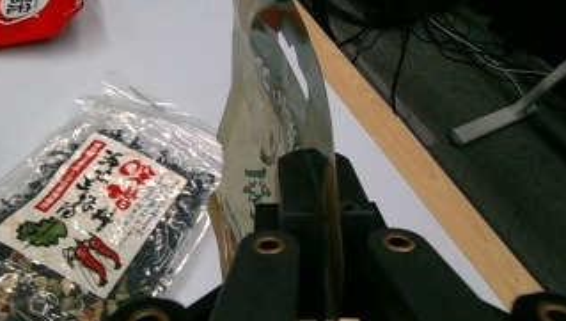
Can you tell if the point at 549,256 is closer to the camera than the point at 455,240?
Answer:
Nope.
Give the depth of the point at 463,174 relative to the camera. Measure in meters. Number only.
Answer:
1.41
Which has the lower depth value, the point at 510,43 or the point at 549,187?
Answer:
point at 549,187
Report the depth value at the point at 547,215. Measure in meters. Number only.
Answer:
1.41
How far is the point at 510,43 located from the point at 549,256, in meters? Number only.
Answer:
1.10
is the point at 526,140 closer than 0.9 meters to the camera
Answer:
Nope.
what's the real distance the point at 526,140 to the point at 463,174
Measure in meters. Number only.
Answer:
0.41
